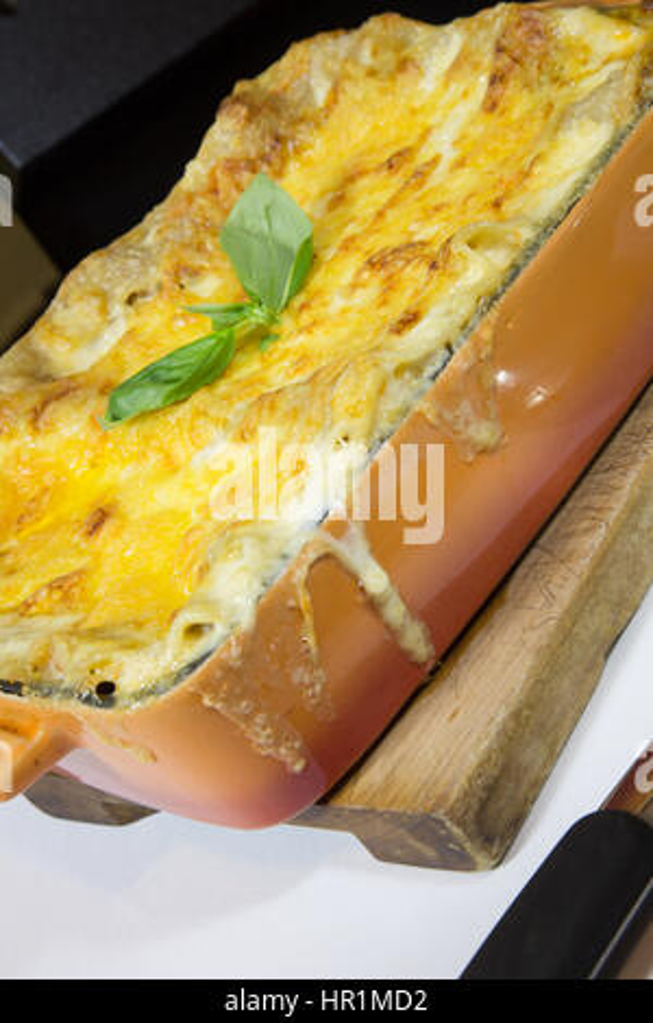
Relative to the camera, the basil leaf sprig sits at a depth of 622 millimeters.
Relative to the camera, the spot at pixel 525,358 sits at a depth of 560 millimeters.
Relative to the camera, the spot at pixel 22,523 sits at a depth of 633 millimeters.
